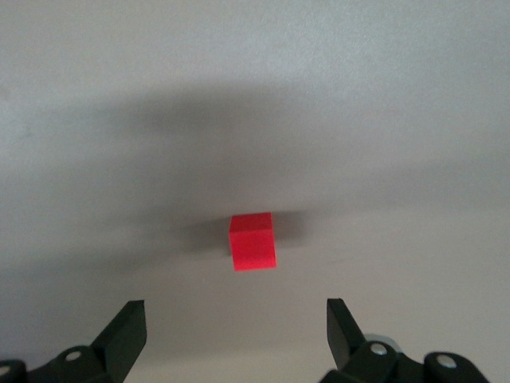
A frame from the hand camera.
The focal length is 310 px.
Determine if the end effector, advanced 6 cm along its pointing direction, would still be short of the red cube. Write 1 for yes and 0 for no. 1
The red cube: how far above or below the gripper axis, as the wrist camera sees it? 1.2 cm up in the tool frame.
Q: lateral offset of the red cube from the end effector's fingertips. For the red cube: 0.9 cm right.
